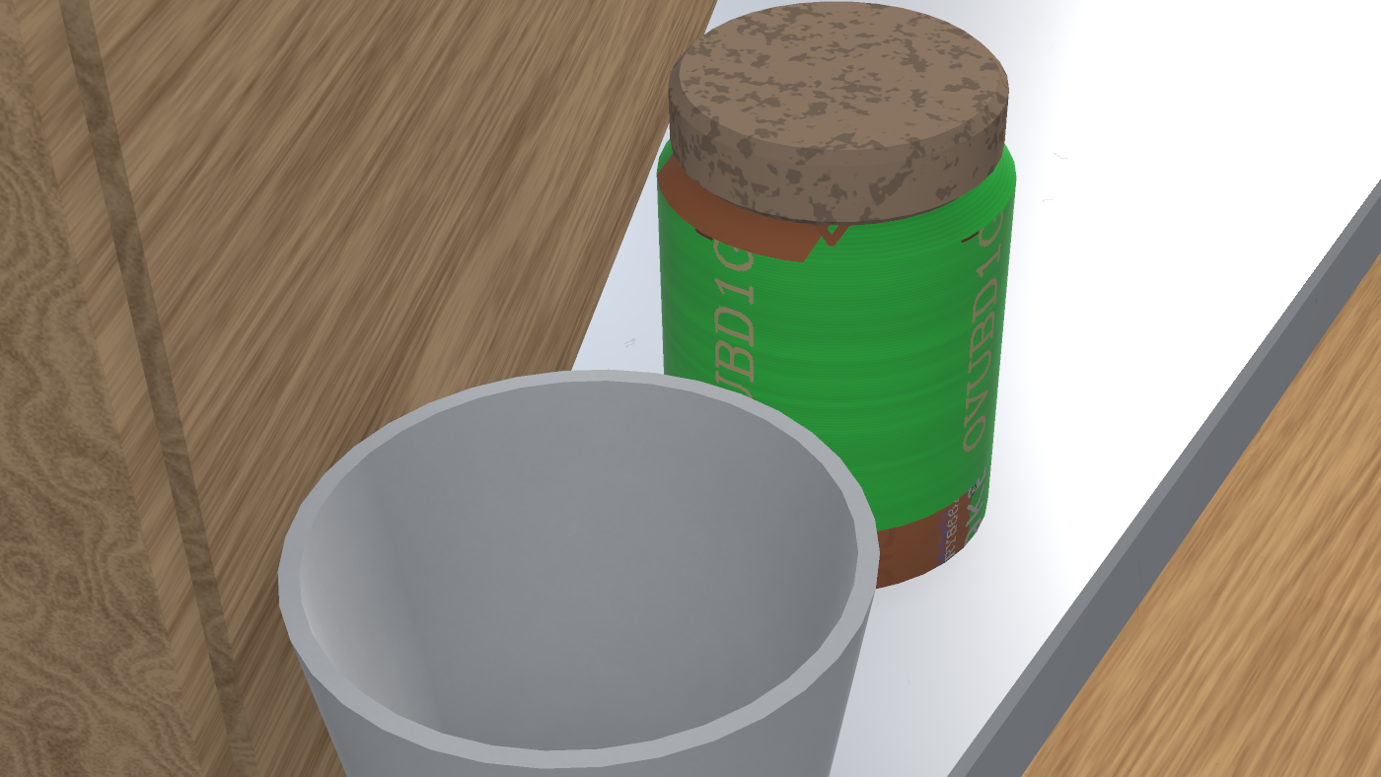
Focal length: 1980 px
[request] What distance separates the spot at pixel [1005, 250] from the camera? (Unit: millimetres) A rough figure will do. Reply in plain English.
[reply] 365 mm.
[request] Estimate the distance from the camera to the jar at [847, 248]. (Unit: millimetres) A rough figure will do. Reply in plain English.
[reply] I'd say 342 mm.
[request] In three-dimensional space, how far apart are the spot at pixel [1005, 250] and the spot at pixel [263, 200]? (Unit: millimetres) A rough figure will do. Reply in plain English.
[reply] Straight line: 153 mm.
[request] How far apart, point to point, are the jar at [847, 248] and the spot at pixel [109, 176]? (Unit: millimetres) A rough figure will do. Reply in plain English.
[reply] Close to 150 mm.
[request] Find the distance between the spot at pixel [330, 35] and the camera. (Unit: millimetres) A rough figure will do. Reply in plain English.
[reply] It's roughly 284 mm from the lens.
